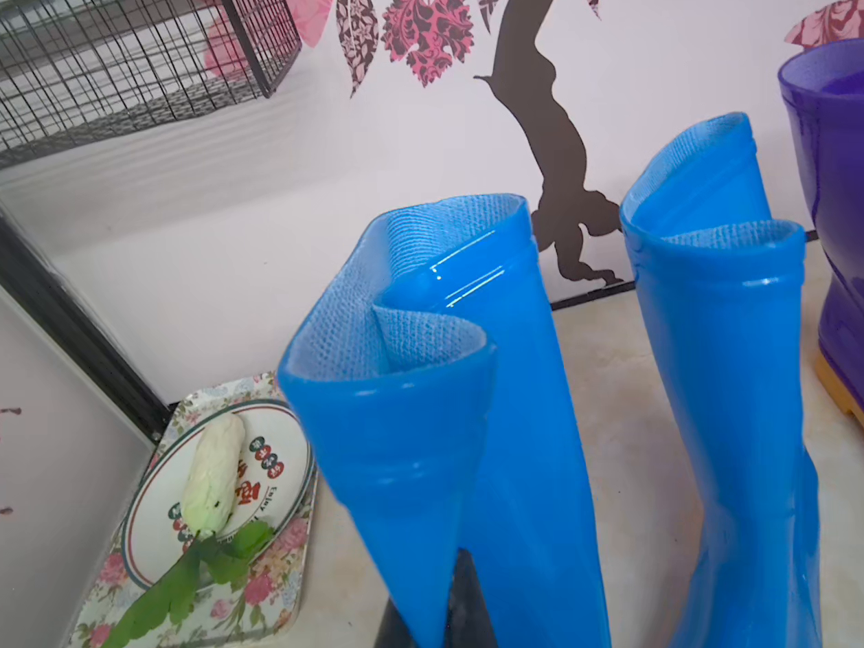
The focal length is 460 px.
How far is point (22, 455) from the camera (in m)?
0.485
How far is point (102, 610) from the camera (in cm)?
41.0
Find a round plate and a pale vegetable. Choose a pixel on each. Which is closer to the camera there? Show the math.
Round plate: pixel (277, 465), depth ≈ 47.8 cm
Pale vegetable: pixel (208, 493), depth ≈ 43.0 cm
Comparison: 43.0 < 47.8
Closer: pale vegetable
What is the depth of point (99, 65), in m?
0.410
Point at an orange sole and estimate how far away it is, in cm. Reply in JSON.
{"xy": [835, 387], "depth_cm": 38.4}
